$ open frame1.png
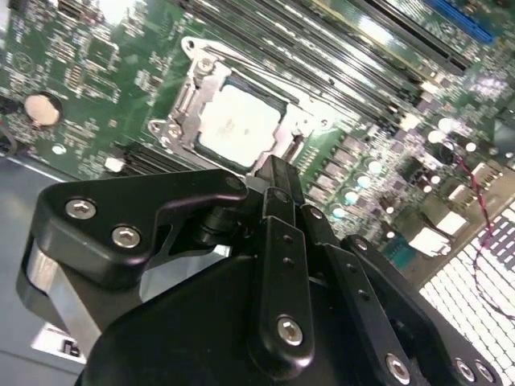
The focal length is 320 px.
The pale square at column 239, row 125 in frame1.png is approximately 5 cm in width.
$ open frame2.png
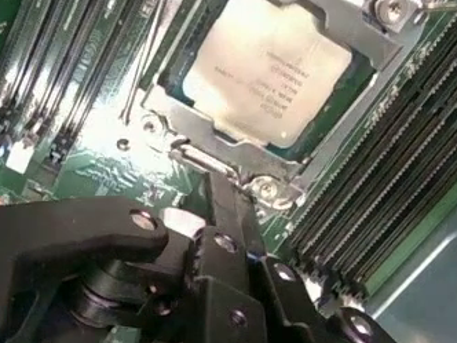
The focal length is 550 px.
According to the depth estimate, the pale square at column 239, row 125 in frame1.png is 20 cm from the camera.
